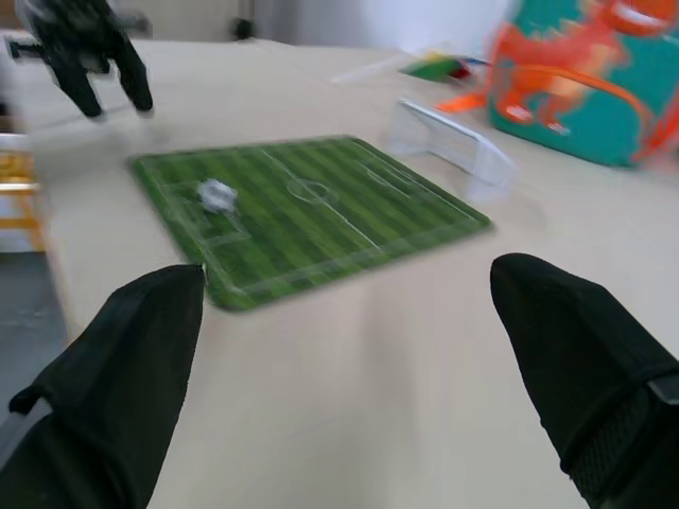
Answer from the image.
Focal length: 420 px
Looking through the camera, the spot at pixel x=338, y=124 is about 48.1 cm away.
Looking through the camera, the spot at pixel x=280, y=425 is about 16.4 cm away.
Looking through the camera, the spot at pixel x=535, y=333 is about 8.2 cm away.
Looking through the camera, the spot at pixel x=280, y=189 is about 32.7 cm away.
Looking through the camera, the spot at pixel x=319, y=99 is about 55.3 cm away.
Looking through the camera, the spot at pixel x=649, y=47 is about 46.1 cm away.
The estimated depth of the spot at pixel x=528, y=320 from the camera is 8.4 cm.
